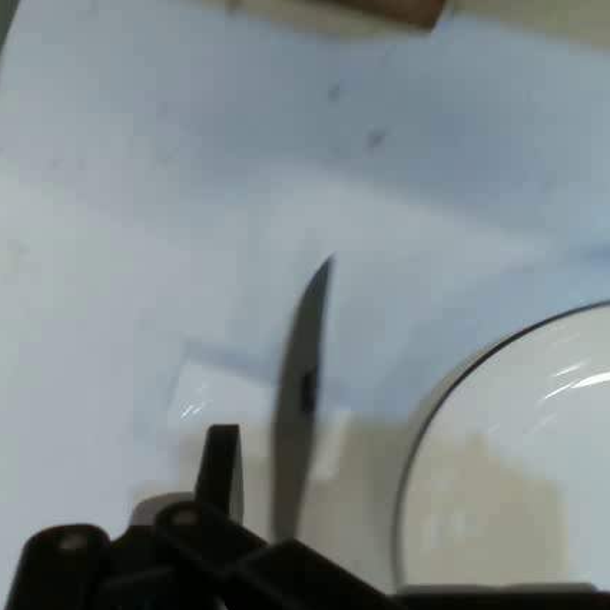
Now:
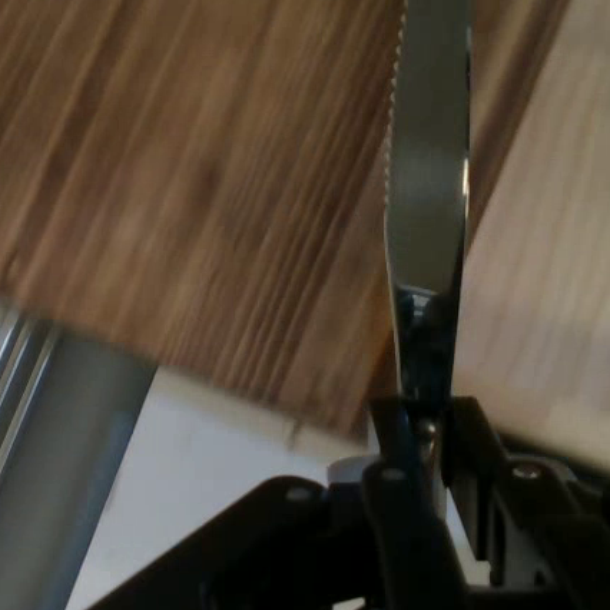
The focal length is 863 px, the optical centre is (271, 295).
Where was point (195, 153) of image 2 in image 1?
out of view
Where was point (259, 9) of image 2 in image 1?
out of view
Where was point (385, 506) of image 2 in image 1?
on the gripper
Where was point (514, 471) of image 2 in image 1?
on the gripper
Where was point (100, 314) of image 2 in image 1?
out of view
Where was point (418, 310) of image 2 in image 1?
moved
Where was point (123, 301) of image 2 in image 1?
out of view
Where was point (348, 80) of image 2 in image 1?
out of view
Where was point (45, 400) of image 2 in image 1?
out of view
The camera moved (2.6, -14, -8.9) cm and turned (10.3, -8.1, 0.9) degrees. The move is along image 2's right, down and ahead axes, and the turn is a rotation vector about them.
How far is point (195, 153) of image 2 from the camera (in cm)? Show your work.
In image 1: out of view, so can't triangulate
Depth ≈ 41.1 cm
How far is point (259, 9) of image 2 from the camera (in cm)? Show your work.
In image 1: out of view, so can't triangulate
Depth ≈ 42.0 cm
